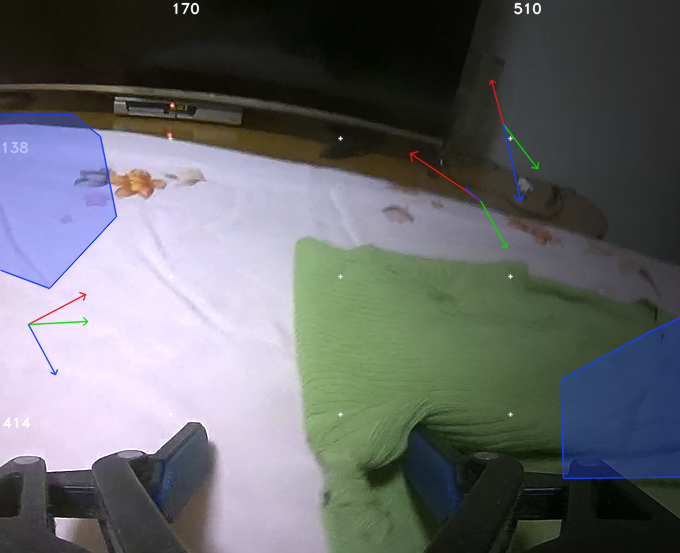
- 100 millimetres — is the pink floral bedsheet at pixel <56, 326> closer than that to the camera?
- No.
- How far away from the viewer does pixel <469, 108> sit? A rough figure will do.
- 925 millimetres.
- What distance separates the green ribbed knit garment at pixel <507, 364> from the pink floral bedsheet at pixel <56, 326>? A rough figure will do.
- 199 millimetres.
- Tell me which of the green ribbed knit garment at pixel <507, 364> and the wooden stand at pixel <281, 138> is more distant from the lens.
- The wooden stand.
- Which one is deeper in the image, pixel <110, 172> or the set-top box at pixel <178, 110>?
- The set-top box at pixel <178, 110>.
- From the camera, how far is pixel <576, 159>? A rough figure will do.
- 1108 millimetres.
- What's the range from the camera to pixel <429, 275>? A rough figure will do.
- 280 millimetres.
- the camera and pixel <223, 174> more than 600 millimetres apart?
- No.
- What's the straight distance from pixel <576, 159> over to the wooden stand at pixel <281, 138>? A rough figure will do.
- 780 millimetres.
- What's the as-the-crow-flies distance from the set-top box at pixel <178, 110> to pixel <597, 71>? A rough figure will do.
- 1005 millimetres.
